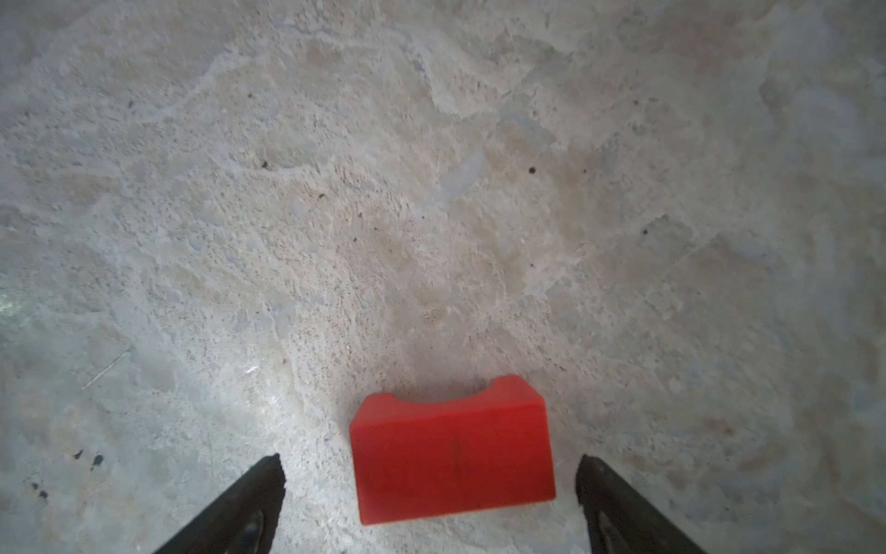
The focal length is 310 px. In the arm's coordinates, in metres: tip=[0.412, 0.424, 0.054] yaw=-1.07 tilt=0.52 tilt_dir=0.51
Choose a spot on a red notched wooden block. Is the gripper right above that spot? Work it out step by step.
Red notched wooden block: at (453, 456)
Spot straight below the gripper: (423, 475)
Gap right in the image ≈ 0.010 m
Gap up in the image ≈ 0.005 m
Image right, in the arm's axes = (cos(yaw), sin(yaw)) = (cos(-1.07), sin(-1.07)) = (0.480, -0.877)
Image up, in the arm's axes = (-sin(yaw), cos(yaw)) = (0.877, 0.480)
Move = gap right * image right + gap up * image up = 0.010 * (0.480, -0.877) + 0.005 * (0.877, 0.480) = (0.009, -0.006) m
Goal = tip + move = (0.412, 0.424) + (0.009, -0.006) = (0.421, 0.418) m
Distance to move = sqrt(0.009^2 + (-0.006)^2) = 0.011 m
Lined up (within 0.02 m)? 0.011 < 0.02, so yes
